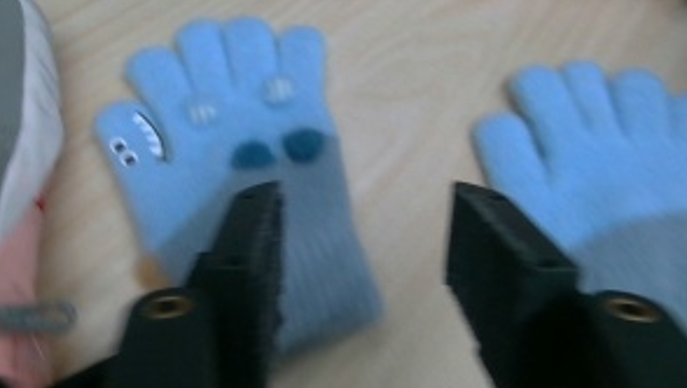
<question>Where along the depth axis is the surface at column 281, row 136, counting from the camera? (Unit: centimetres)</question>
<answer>~17.3 cm</answer>
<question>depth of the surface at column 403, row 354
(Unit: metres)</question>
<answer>~0.151 m</answer>
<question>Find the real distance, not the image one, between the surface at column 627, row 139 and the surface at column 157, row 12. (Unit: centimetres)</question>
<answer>~18.9 cm</answer>
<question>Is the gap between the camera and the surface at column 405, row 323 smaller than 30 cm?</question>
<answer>Yes</answer>
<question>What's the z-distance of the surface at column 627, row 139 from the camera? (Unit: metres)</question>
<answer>~0.185 m</answer>
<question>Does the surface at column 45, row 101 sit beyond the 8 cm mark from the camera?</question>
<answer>Yes</answer>
